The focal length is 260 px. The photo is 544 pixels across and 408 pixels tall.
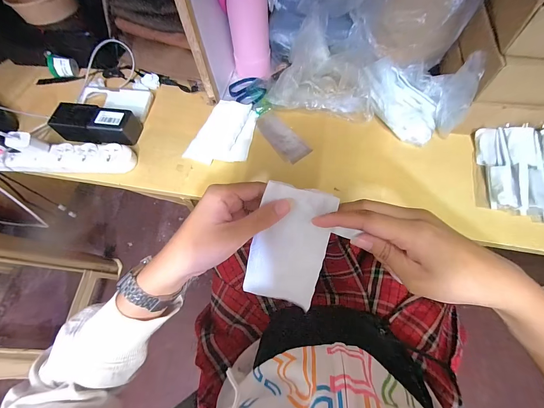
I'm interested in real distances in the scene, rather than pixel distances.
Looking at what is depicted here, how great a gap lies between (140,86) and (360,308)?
0.65 meters

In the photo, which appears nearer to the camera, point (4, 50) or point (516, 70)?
point (516, 70)

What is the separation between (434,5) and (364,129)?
0.690 feet

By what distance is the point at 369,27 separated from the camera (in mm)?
498

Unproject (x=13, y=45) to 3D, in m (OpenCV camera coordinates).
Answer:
(-0.646, -0.396, 0.656)

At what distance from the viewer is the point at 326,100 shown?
522 mm

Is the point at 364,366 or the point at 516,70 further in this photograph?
the point at 516,70

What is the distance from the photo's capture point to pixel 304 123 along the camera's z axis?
0.53m

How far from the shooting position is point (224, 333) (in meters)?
0.43

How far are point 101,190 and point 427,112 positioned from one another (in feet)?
3.74

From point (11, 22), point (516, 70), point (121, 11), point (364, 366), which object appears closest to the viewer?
point (364, 366)

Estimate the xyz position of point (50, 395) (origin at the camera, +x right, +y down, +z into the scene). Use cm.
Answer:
(-19.8, 17.1, 23.5)

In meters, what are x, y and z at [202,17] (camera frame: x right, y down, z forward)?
(-0.116, -0.310, 0.436)

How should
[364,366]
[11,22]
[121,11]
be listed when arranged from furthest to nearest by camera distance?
[11,22] > [121,11] > [364,366]

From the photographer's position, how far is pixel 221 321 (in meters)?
0.46

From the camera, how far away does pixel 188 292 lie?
0.93m

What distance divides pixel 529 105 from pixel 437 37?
0.19 metres

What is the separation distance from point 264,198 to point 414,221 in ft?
0.40

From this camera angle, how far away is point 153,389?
821 millimetres

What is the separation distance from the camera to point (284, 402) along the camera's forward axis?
0.22 meters

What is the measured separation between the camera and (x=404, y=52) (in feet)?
1.64

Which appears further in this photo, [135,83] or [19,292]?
[19,292]

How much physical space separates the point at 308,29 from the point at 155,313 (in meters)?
0.52
